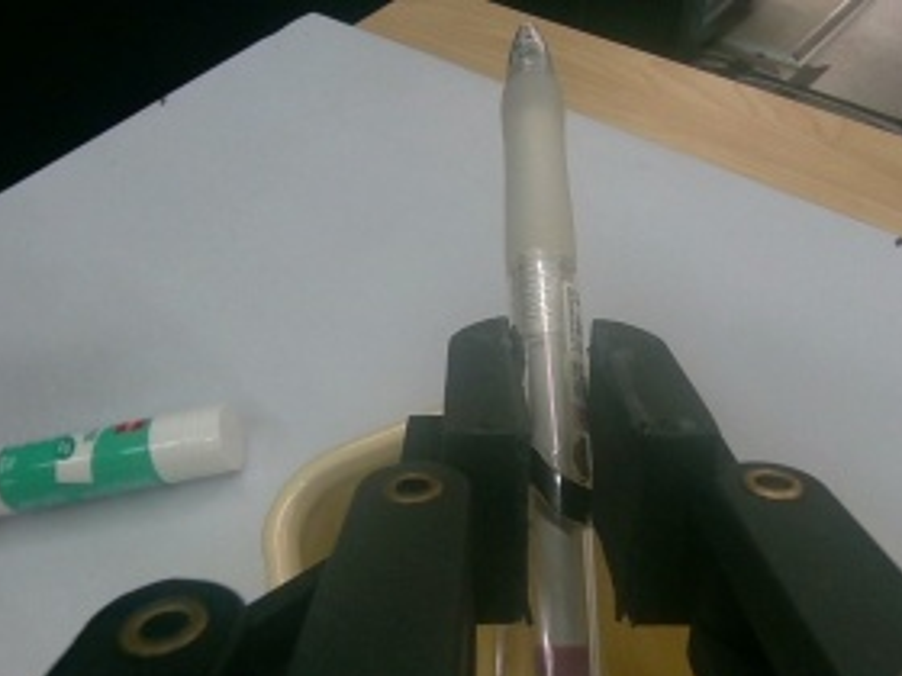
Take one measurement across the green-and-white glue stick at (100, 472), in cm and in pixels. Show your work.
Physical size ≈ 2.3 cm
Opposite edges: (92, 431), (105, 495)
Size in the image = √((105 − 92)² + (495 − 431)²) = 65 px
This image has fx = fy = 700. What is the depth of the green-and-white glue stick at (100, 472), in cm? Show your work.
Depth = focal length × physical size / size in the image = 700 × 2.3 / 65 = 24.8 cm
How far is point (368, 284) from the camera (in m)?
0.319
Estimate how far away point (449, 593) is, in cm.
6.1
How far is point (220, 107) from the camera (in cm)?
41.8
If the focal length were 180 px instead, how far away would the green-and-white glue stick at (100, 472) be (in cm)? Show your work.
Depth = focal length × physical size / size in the image = 180 × 2.3 / 65 = 6.4 cm
